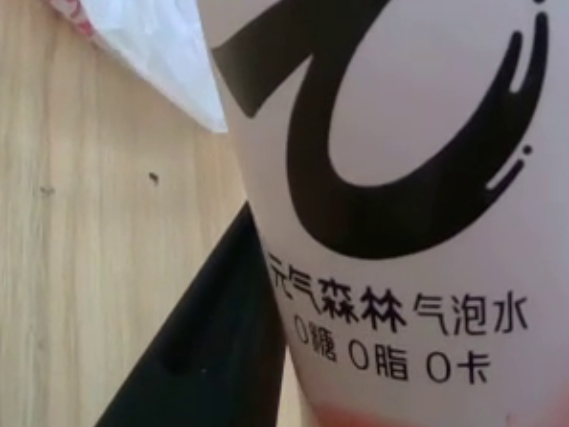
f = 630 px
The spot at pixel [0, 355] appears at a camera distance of 154 mm.
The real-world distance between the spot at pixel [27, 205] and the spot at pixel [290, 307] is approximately 112 mm.
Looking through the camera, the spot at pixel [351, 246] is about 71 mm away.
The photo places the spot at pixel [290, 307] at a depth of 83 mm.
